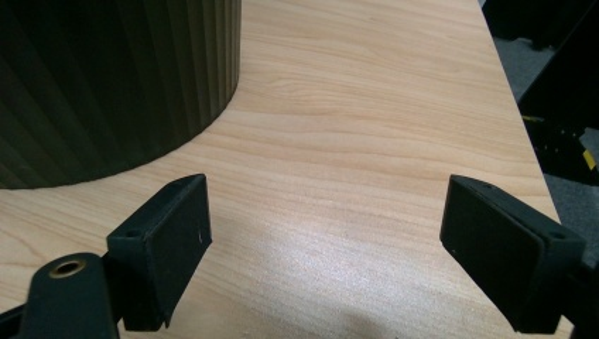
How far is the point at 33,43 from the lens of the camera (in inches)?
3.79

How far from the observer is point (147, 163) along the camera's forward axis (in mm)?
159

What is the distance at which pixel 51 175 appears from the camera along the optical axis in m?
0.138

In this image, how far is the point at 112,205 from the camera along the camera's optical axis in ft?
0.467

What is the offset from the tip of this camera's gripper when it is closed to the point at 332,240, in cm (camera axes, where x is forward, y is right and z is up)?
(3.1, 0.7, -2.7)

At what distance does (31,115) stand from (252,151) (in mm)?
95

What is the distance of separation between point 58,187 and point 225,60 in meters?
0.104

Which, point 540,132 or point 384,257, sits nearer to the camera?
point 384,257

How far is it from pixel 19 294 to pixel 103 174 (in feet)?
0.186

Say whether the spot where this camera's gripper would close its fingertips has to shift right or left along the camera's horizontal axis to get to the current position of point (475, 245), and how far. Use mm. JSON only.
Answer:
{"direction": "right", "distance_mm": 37}

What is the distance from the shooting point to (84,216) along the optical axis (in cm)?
13.8

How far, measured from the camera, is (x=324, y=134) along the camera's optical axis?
0.616 ft

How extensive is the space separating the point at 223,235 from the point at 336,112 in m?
0.110

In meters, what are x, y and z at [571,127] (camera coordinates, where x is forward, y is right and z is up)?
(1.104, 0.987, 0.150)

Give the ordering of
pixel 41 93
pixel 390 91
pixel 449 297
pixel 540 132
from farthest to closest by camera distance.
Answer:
pixel 540 132
pixel 390 91
pixel 449 297
pixel 41 93

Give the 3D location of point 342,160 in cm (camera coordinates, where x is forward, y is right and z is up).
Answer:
(17.6, 2.5, 0.5)

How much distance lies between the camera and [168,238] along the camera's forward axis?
0.229 ft

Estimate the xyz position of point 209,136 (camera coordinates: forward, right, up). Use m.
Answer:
(0.176, -0.051, 0.019)

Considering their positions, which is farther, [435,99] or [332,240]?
[435,99]

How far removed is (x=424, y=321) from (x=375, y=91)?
6.06 inches

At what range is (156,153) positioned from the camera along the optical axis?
15.8cm

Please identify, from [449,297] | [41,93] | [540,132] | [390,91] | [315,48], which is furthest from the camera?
[540,132]

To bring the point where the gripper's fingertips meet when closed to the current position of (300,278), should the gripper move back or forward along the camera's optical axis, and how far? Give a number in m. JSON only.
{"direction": "forward", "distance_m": 0.018}

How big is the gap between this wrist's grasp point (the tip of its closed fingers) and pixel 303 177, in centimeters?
5.3

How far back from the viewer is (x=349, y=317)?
0.123 metres

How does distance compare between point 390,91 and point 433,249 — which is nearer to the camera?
point 433,249
